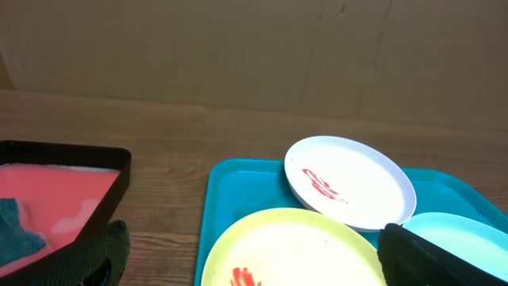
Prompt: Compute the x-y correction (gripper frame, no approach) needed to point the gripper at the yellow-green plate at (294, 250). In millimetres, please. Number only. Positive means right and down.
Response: (43, 157)

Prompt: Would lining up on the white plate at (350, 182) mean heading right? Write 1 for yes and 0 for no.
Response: 1

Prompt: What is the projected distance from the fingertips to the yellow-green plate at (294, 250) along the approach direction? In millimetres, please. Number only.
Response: 132

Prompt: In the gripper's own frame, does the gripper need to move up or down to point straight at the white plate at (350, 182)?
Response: down

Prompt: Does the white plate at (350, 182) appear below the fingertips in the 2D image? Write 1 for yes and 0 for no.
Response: 0

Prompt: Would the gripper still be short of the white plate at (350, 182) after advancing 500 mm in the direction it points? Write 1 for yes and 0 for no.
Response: 0

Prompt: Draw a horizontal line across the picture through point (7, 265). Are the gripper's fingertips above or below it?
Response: above

